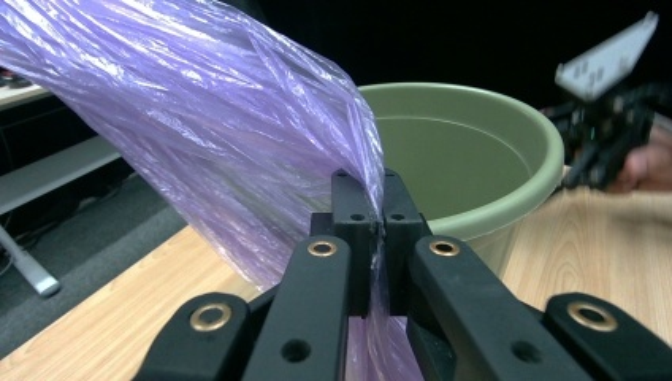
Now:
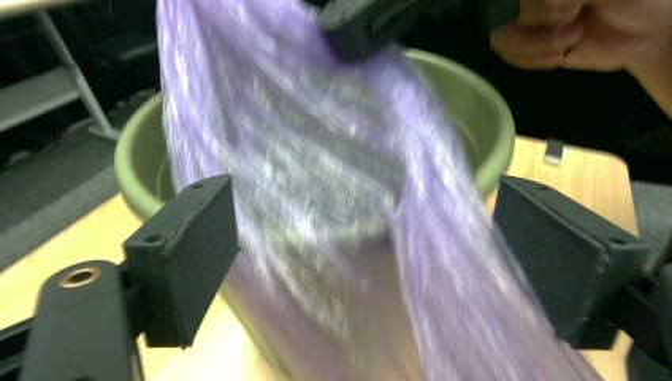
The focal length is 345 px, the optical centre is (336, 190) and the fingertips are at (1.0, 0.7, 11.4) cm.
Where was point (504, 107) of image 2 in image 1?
[552, 127]
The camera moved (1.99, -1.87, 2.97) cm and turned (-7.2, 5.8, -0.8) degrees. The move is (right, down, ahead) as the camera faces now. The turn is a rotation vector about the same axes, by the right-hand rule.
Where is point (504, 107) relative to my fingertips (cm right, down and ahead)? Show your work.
Match in image 1: (552, 127)
Lens distortion: small
Corrected for the turn = (552, 127) rotated by (7.2, -5.8, 0.8) degrees = (513, 89)
Disparity in y = 89 − 107 = -18 px
Pixels from centre = 89 − 190 = -101 px
Depth = (focal length × move down − pixels from centre × move ahead) ÷ disparity = (345 × (-1.87) − (-101) × 2.97) ÷ (-18) = (-645.15 − (-299.97)) ÷ (-18) = -345.18 ÷ (-18) = 19.2 cm
Right of the camera ≈ 9.5 cm
Down from the camera ≈ -4.7 cm
Offset = (right, down, depth) − fingertips = (9.5, -4.7, 19.2) − (1.0, 0.7, 11.4) = (8.5, -5.4, 7.8) cm
Is that point where the fingertips would close? no
